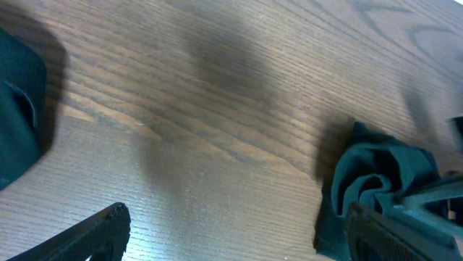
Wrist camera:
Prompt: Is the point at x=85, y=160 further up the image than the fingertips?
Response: yes

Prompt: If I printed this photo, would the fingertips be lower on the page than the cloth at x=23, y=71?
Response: yes

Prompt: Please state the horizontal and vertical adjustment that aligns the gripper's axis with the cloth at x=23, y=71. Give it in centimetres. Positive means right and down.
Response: (-14.5, -3.8)

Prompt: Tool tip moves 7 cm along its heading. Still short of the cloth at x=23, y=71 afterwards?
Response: yes

